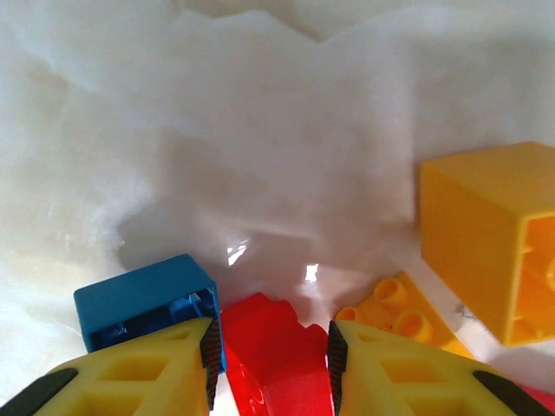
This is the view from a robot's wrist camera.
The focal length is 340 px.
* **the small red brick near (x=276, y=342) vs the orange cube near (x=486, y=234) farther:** the small red brick
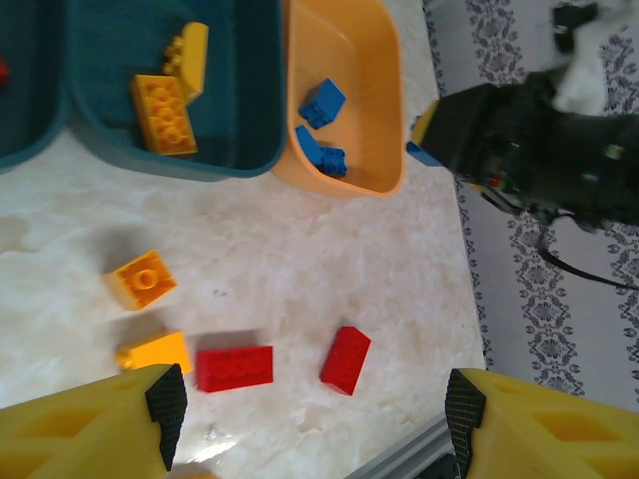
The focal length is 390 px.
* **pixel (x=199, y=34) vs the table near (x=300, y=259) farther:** the table near (x=300, y=259)
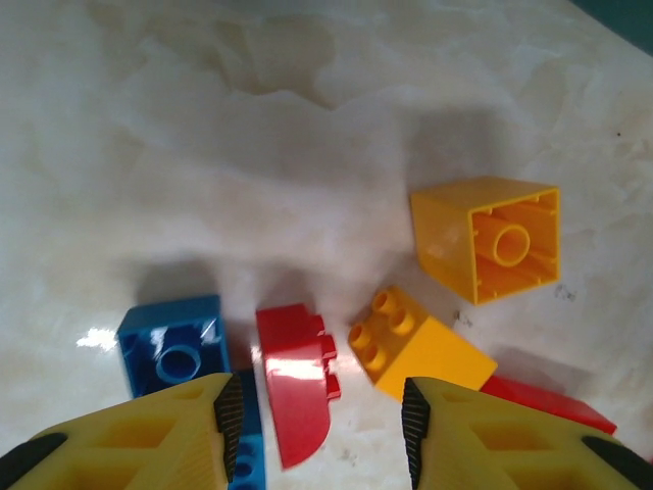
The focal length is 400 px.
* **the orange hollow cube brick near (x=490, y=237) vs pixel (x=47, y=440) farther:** the orange hollow cube brick near (x=490, y=237)
